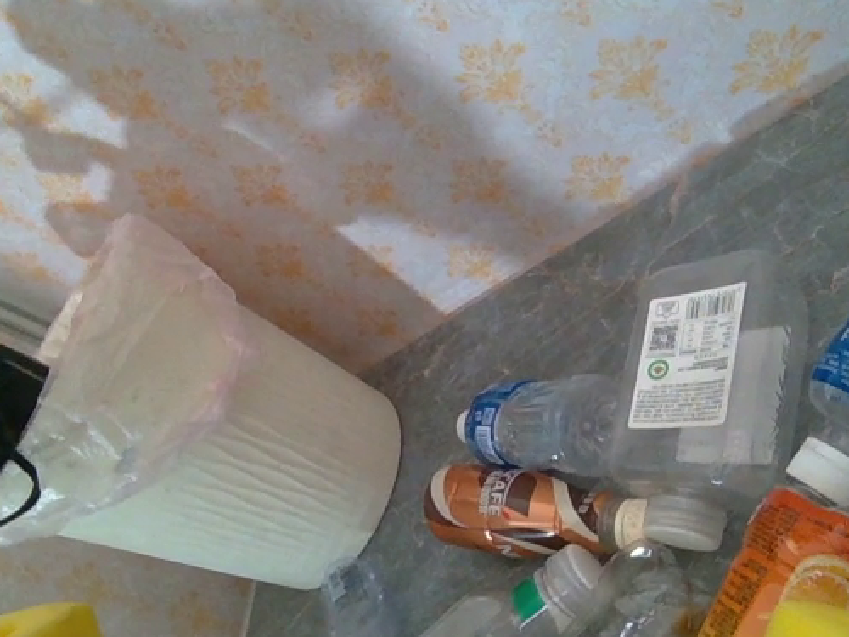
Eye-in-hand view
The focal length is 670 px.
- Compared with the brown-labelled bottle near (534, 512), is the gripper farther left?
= yes
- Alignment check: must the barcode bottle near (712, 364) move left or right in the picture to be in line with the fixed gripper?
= left
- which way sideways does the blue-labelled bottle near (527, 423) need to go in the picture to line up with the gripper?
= left
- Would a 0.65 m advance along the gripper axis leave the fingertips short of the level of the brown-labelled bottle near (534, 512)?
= no
